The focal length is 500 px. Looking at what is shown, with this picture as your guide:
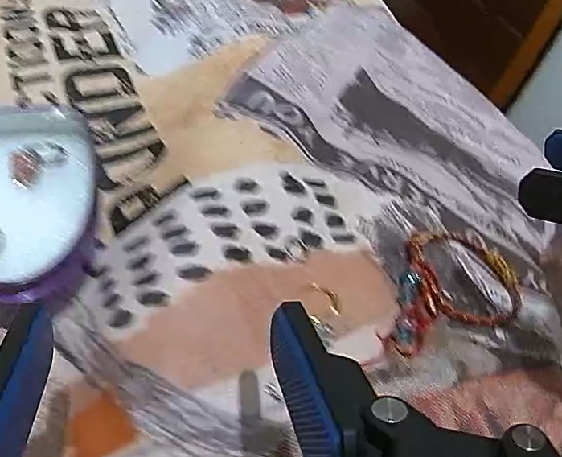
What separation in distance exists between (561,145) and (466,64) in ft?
6.54

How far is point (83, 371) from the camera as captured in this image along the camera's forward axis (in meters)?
0.17

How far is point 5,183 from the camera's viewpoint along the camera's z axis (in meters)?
0.19

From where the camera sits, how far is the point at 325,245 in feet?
0.71

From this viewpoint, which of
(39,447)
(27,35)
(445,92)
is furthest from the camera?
(445,92)

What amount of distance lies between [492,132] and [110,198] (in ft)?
1.00

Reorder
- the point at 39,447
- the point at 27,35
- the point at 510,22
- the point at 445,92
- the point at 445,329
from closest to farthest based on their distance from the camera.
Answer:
the point at 39,447, the point at 445,329, the point at 27,35, the point at 445,92, the point at 510,22

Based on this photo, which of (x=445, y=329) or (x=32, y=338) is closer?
(x=32, y=338)

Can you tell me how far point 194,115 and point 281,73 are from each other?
6.9cm

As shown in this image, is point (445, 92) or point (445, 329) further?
point (445, 92)

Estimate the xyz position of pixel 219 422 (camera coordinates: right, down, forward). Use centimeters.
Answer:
(-1.7, 6.2, 14.9)

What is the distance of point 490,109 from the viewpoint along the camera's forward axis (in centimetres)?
40.9

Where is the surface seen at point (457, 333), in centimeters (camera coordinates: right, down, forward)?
(7.7, 4.5, 19.9)

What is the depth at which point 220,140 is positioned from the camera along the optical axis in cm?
23.3

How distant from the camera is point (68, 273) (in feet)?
0.58

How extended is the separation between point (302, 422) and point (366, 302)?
0.354 feet

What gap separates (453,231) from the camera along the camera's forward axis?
0.25 meters

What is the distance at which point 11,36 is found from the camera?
25.9 centimetres

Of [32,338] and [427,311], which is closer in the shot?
[32,338]

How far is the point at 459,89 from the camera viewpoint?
408mm

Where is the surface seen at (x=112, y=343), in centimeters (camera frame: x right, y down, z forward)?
(-5.7, 4.1, 16.4)

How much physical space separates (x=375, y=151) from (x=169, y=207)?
0.437 feet

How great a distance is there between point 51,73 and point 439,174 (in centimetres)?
23.7
